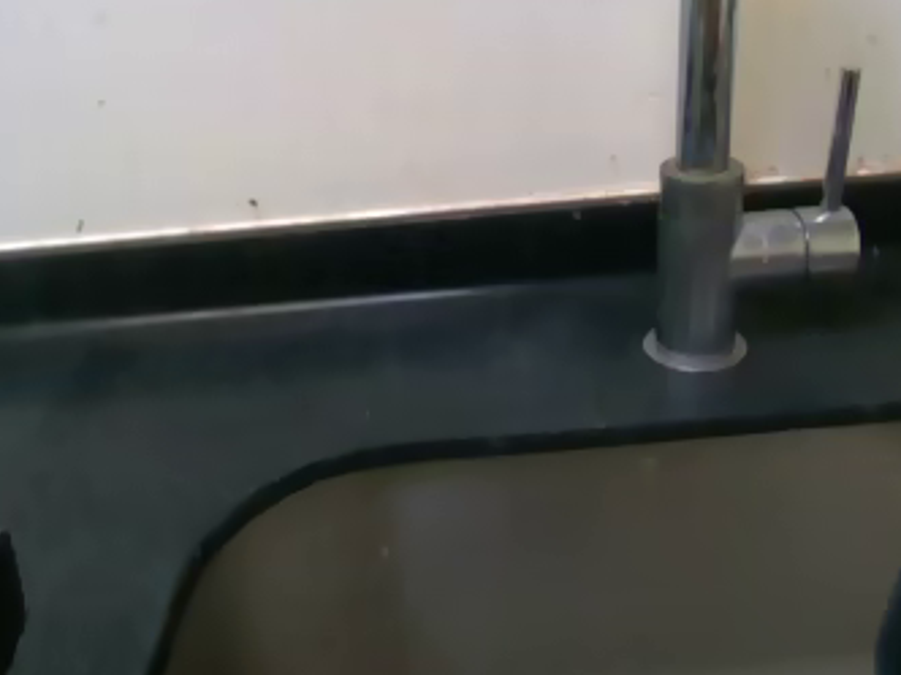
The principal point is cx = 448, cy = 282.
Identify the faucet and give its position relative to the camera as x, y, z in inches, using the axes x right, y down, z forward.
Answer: 4.9, -0.6, 15.5
